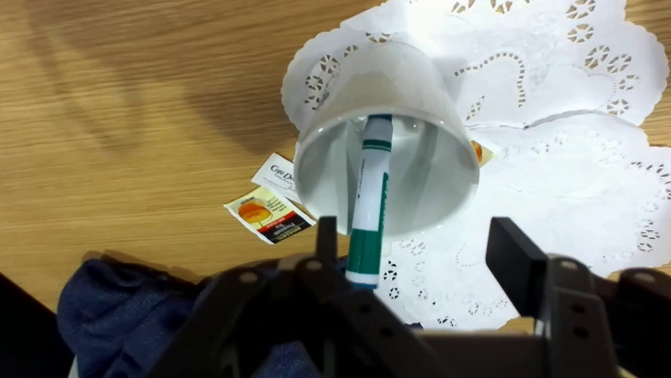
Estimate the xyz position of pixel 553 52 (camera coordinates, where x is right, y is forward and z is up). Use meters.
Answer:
(0.133, 0.250, 0.083)

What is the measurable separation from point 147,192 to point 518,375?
353 mm

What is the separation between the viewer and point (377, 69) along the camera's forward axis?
0.726ft

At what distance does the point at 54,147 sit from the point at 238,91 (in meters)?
0.174

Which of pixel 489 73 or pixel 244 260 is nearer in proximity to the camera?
pixel 489 73

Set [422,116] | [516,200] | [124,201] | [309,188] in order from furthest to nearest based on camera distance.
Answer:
[124,201] → [516,200] → [309,188] → [422,116]

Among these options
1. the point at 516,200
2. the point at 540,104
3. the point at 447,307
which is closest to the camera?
the point at 540,104

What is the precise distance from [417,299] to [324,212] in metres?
0.217

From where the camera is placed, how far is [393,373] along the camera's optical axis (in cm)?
7.3

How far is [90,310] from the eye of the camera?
43.8 centimetres

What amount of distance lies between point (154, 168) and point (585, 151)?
0.337 meters

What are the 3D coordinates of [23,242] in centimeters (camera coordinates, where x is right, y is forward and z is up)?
(-33.5, 44.1, -5.7)

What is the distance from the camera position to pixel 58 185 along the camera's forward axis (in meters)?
0.371

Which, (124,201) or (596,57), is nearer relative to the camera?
(596,57)

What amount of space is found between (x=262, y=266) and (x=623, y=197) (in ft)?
1.093

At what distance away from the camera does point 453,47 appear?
25.2 centimetres

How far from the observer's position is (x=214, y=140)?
1.045 ft

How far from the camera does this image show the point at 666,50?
0.802 ft

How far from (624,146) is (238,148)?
0.926ft

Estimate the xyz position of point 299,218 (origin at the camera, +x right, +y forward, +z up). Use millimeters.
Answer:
(-33, 374, -27)

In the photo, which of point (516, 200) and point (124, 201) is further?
point (124, 201)

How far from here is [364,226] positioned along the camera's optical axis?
230mm

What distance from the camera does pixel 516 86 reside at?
26.8 centimetres
